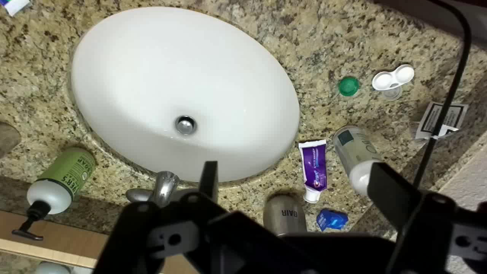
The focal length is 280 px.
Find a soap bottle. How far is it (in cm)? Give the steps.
Position in the image: (53, 190)
Edges: (18, 235), (86, 150)
Span in pixels = sqrt((86 - 18)^2 + (235 - 150)^2) = 109 px
Actual span ≈ 17.8 cm
Depth = focal length * actual span / span in pixels = 280 * 17.8 / 109 = 45.7 cm
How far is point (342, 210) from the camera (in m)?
0.549
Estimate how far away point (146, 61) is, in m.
0.459
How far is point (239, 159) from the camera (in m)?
0.513
